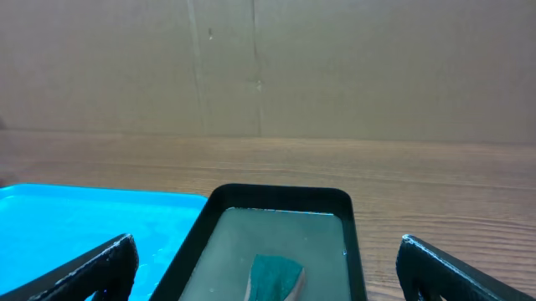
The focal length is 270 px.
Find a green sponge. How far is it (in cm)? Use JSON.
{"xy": [276, 280], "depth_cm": 26.2}
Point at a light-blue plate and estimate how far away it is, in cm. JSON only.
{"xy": [60, 220], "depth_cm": 40.4}
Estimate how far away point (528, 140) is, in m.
0.540
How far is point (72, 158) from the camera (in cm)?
60.5
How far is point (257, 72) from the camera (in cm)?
59.4
